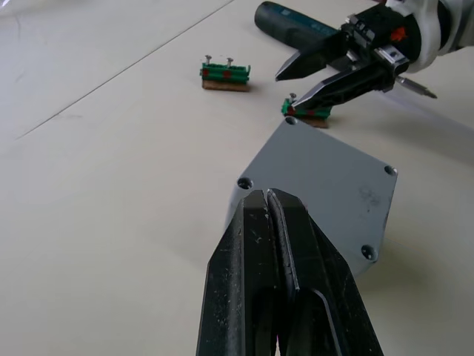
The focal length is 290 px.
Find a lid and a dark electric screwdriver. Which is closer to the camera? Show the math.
Lid: at (326, 186), depth: about 15.8 cm
Dark electric screwdriver: at (295, 26), depth: about 34.6 cm
Depths: 15.8 < 34.6
Answer: lid
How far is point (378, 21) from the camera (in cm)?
23.5
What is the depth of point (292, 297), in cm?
5.9
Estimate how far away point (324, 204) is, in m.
0.151
